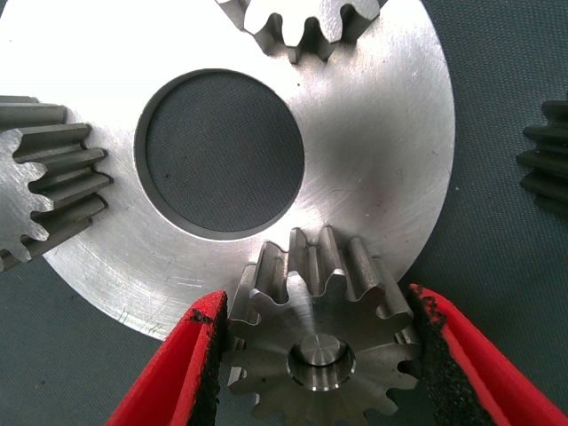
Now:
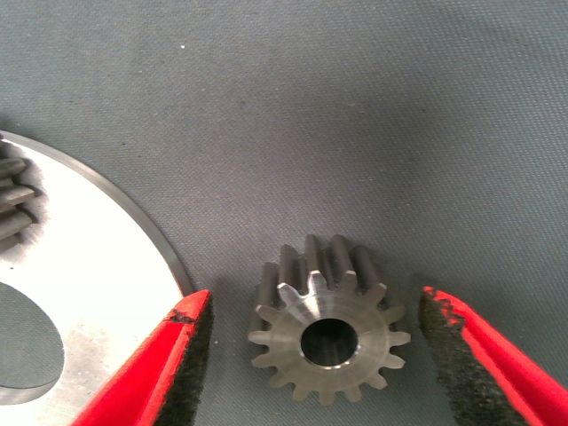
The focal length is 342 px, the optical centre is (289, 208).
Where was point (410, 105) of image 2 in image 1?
out of view
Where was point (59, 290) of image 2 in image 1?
[327, 79]
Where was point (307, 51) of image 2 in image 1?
out of view
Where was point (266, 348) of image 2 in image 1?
on the gripper
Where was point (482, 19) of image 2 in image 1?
out of view
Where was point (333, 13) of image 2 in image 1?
out of view
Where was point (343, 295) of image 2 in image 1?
moved
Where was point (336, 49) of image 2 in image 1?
out of view
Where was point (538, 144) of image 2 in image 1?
out of view
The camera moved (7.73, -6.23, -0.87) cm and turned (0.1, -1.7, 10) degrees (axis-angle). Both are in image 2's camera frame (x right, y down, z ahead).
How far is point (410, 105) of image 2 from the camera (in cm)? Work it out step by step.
Match in image 1: out of view, so can't triangulate
Depth ~ 9.5 cm
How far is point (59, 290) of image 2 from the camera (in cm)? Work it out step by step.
Match in image 1: (327, 79)
Lens distortion: small
With the camera's turn undone = (327, 79) rotated by (-0.1, 1.7, -10) degrees = (314, 74)
Shift in x = 314 - 59 = 255 px
Pixels from centre = 314 - 289 = 25 px
Depth = (focal length * move right - pixels from centre * move ahead) / shift = (342 * 7.73 - 25 * (-0.87)) / 255 = (2643.66 - (-21.75)) / 255 = 2665.41 / 255 = 10.5 cm
